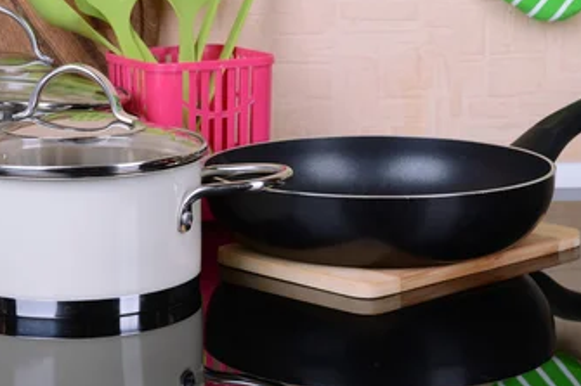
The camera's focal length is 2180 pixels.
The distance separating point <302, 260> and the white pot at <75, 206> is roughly 0.23 m.
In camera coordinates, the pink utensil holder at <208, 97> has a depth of 1.77 m.
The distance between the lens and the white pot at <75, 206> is 1.43 m.
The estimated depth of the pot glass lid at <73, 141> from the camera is 1.47 m.
